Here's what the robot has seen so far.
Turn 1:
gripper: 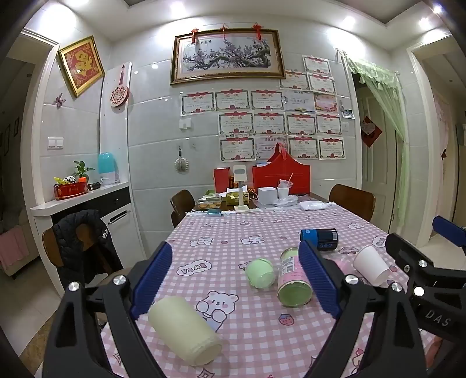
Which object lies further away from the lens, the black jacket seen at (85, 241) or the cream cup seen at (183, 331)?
black jacket
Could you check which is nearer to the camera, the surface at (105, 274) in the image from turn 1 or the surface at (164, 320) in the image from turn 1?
surface at (164, 320) in the image from turn 1
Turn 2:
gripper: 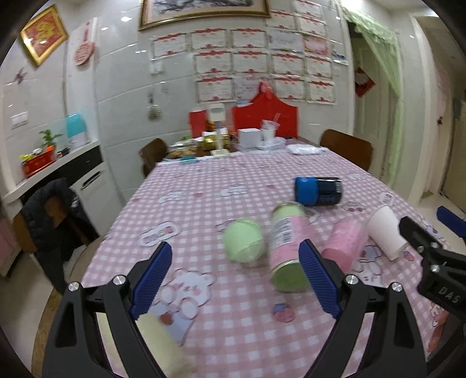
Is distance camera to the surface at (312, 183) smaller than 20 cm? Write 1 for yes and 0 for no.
0
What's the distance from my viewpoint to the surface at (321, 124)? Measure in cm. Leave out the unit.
126.1
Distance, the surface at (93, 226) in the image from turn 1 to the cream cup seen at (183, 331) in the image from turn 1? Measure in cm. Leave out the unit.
91.4
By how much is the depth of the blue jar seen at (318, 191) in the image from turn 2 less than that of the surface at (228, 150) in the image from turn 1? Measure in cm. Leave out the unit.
102.4
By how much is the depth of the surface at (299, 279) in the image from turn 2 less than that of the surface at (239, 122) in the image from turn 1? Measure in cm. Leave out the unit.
114.0
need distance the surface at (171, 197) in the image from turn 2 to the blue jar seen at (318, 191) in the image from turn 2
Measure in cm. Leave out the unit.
37.5
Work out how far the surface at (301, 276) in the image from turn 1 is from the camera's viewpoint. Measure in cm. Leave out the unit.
28.8
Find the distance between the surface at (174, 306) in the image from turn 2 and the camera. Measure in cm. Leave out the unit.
20.3
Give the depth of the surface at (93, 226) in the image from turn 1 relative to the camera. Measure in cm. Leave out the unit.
75.4
